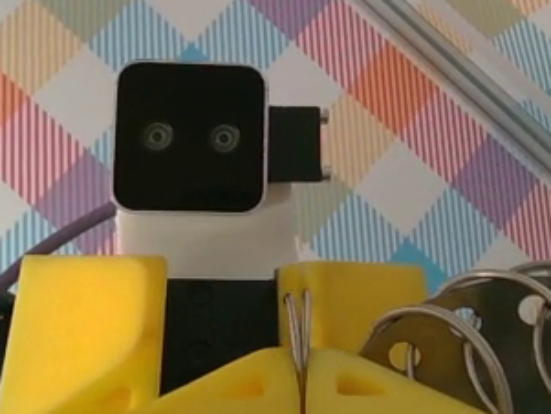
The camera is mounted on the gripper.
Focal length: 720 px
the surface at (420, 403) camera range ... 7.7 centimeters
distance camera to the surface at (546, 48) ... 74.5 centimeters
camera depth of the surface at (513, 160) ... 90.6 centimeters
